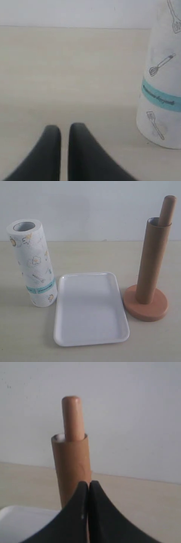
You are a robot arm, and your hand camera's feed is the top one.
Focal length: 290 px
- estimated depth of the spot at pixel (85, 142): 3.9 in.
- sensor-to-spot at pixel (72, 87) distance: 18.1 in.
- the spot at pixel (16, 45) to the spot at pixel (144, 31) dist: 11.6 in.
- the spot at pixel (13, 50) depth from viewpoint: 21.6 in.
- viewer distance to the spot at pixel (16, 45): 22.3 in.
